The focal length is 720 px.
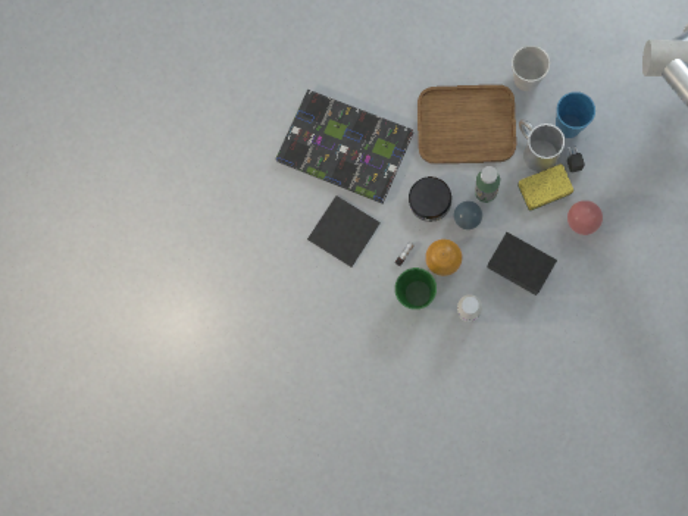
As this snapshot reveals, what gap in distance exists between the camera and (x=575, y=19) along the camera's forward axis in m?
1.437

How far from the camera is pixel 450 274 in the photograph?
135.3 cm

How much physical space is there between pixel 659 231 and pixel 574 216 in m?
0.183

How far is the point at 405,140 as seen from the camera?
4.686 feet

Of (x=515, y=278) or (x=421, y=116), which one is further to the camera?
(x=421, y=116)

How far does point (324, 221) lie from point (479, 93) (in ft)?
1.348

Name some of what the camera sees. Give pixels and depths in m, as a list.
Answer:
- cup (529, 66): 1.426 m
- box (521, 263): 1.321 m
- mug (543, 144): 1.400 m

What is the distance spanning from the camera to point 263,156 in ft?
4.878

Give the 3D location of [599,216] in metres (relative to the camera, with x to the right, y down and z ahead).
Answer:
(0.480, -0.077, 1.307)

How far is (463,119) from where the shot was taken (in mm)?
1434

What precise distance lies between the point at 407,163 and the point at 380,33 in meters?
0.291

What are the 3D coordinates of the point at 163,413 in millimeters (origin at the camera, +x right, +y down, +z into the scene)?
(-345, 301, 1430)

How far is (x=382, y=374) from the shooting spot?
1379mm

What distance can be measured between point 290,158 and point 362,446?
1.915 ft

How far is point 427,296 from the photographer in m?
1.386

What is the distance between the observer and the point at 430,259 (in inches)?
52.95

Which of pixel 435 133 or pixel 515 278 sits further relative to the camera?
pixel 435 133
